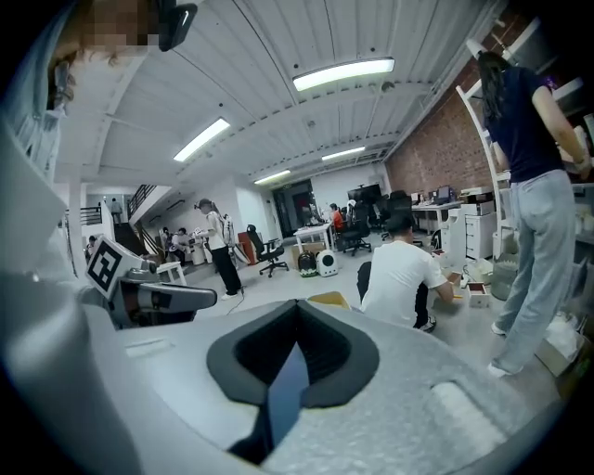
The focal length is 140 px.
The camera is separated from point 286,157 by 3.70 metres.
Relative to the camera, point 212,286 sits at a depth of 2.56 metres.
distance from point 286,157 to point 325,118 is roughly 1.66 metres
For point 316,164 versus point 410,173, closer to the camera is point 410,173.
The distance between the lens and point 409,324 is 0.60 metres.
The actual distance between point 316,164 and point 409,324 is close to 4.52 metres.
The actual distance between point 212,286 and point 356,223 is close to 3.32 metres.
